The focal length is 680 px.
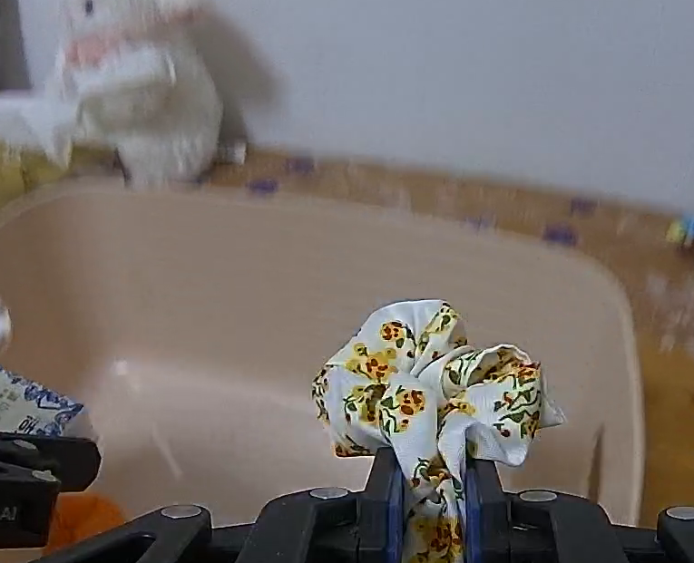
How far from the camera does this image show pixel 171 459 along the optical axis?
332mm

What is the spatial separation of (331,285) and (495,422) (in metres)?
0.19

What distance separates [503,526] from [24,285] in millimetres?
306

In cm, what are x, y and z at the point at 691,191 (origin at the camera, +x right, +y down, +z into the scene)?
(29.2, -8.0, 52.1)

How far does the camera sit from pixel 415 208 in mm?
536

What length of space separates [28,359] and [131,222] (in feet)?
0.31

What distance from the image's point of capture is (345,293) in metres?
0.31

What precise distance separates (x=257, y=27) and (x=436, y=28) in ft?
0.54

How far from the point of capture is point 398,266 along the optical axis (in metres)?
0.30

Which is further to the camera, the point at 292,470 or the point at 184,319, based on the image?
the point at 184,319

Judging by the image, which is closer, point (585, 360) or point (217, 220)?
point (585, 360)

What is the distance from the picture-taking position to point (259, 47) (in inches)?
23.17

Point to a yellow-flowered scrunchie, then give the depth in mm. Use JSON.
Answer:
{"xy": [435, 391], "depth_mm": 141}

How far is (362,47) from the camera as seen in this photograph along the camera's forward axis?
0.56 m

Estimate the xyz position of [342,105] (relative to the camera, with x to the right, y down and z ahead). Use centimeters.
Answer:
(-0.6, -15.8, 59.5)

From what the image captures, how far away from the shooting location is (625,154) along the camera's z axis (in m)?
0.53

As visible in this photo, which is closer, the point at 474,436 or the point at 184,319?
the point at 474,436

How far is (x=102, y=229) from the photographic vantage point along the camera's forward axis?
1.115 feet
